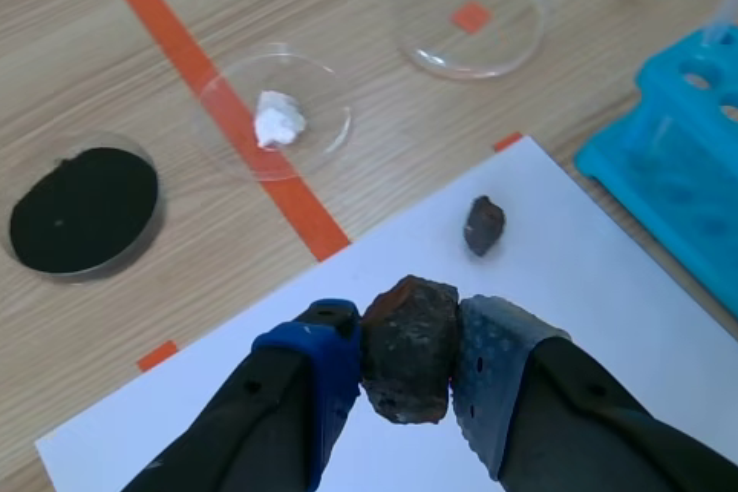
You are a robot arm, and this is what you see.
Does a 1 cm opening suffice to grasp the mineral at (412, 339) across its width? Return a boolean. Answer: False
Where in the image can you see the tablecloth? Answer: No tablecloth visible
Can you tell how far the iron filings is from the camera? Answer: Approximately 32.2 cm
